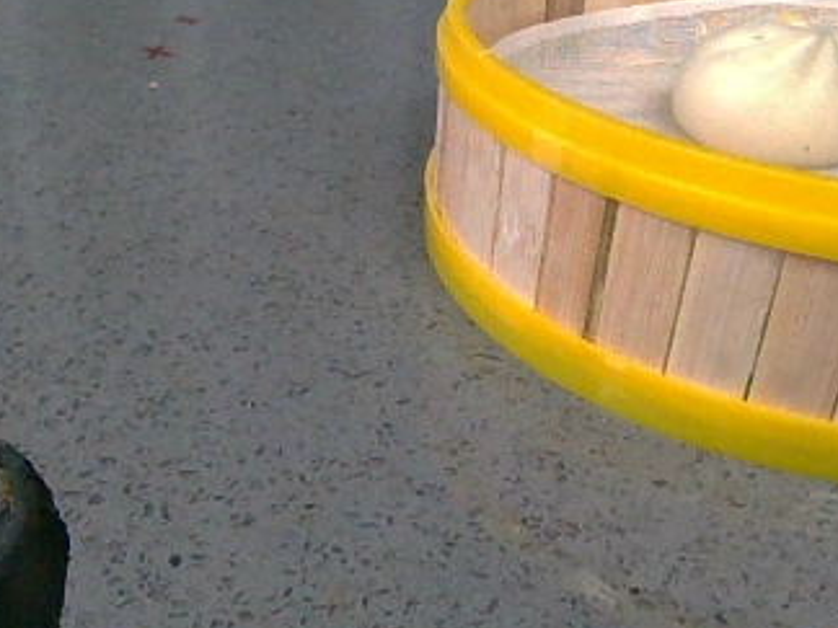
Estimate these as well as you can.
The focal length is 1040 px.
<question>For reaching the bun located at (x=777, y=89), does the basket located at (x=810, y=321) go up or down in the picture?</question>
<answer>Up</answer>
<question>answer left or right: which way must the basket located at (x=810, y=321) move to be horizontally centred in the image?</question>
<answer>Left</answer>
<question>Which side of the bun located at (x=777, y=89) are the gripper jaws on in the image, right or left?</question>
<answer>Left</answer>
